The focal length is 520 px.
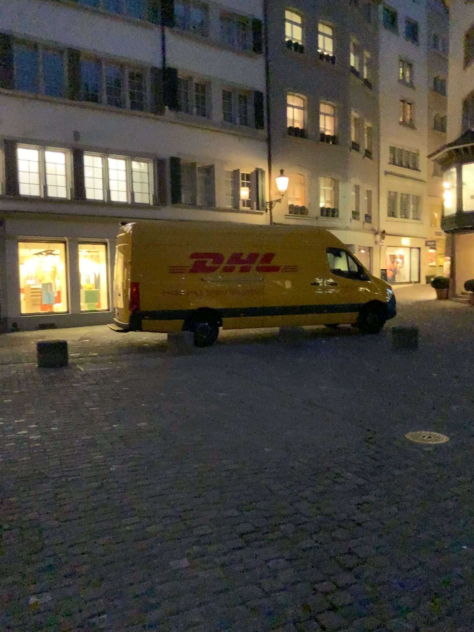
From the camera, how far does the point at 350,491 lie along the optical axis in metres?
3.18

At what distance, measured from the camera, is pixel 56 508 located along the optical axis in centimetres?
308

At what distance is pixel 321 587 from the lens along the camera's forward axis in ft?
7.33

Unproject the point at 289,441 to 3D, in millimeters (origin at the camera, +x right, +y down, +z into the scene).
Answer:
(423, 1063, 4184)

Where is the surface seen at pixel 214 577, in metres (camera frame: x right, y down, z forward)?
(-0.09, 1.19, 2.32)

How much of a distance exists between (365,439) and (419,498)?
111 centimetres

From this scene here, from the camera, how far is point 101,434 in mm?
4492

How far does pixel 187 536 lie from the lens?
2.69 m

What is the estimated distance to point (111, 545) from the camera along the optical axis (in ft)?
8.60

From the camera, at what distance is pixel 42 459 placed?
393 cm

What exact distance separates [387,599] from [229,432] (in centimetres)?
246

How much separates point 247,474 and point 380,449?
1.08 m

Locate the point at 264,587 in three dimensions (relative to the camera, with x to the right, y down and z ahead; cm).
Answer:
(12, 120, 225)

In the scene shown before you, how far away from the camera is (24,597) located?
2.22 metres

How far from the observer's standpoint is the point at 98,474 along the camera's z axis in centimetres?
359
